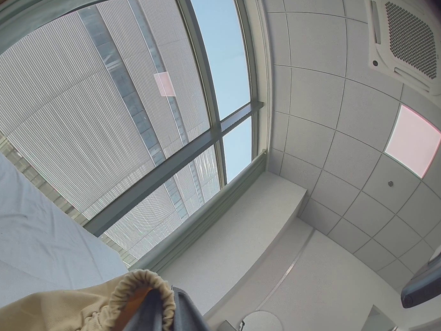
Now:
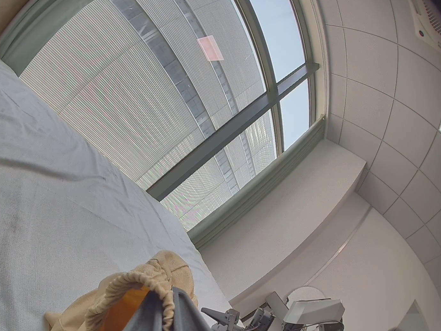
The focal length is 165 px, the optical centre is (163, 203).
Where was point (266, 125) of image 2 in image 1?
[212, 157]
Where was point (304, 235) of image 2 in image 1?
[249, 264]
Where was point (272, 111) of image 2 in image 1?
[215, 147]
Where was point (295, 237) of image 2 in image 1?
[240, 266]
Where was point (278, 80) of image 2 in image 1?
[221, 118]
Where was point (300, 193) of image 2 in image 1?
[243, 223]
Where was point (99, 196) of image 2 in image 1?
[14, 238]
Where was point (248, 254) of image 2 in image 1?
[194, 286]
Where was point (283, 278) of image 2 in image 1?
[233, 306]
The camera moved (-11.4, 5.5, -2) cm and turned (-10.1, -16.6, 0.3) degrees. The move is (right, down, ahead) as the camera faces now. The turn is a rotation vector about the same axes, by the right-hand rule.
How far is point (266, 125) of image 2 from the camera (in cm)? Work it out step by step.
Match in image 1: (212, 157)
Lens distortion: too large to triangulate
Depth ≈ 151.9 cm
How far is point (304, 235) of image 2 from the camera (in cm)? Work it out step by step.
Match in image 1: (249, 264)
Lens distortion: too large to triangulate
Depth ≈ 152.0 cm
